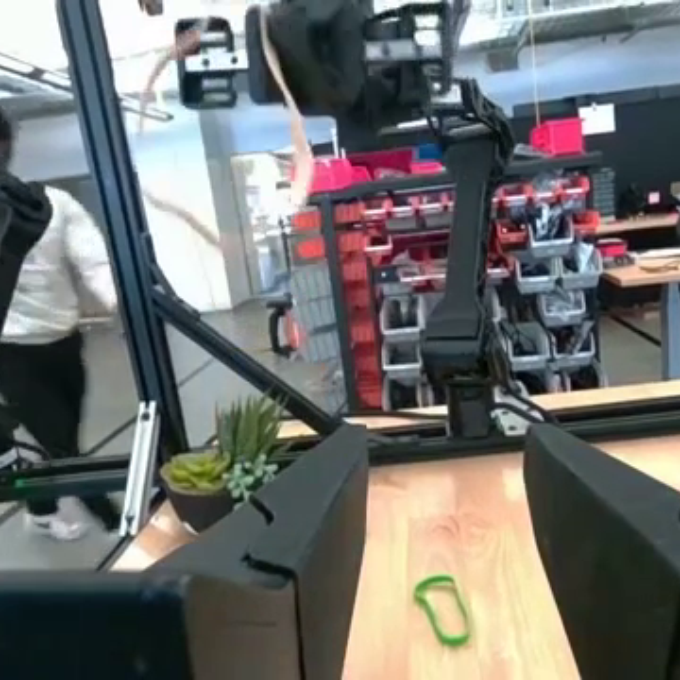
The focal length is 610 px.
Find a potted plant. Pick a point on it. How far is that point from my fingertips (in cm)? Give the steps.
Where the fingertips would meet: at (444, 447), depth ≈ 10.9 cm
Potted plant: at (216, 478), depth ≈ 56.3 cm
Forward = object depth - fingertip depth = 56.3 - 10.9 = 45.4 cm
Right of the fingertips ≈ -16.6 cm
Down from the fingertips ≈ 10.6 cm
Total distance = √(forward² + right² + down²) = √(45.4² + (-16.6)² + 10.6²) = 49.5 cm
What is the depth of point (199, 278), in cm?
488.0
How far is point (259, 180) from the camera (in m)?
4.885
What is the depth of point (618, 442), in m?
0.677
